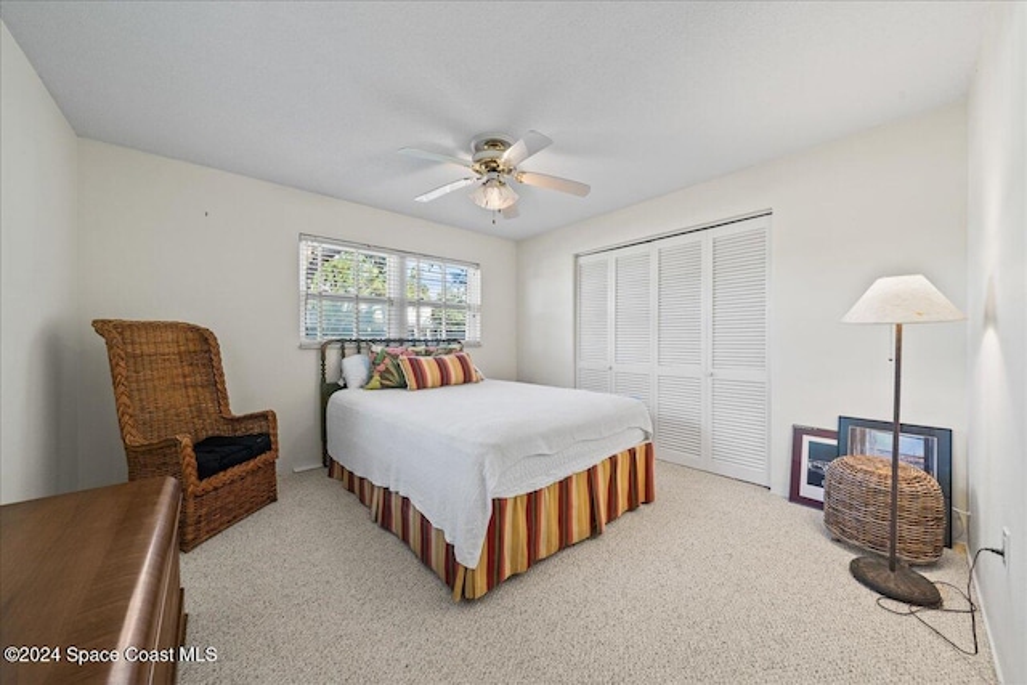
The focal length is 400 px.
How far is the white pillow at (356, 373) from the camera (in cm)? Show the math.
Edge pixels: (355, 354), (355, 389)
True span ≈ 31.7 cm
Apparent span = 389 - 354 = 35 px
Distance from the camera = focal length · true span / apparent span = 400 · 31.7 / 35 = 362.3 cm
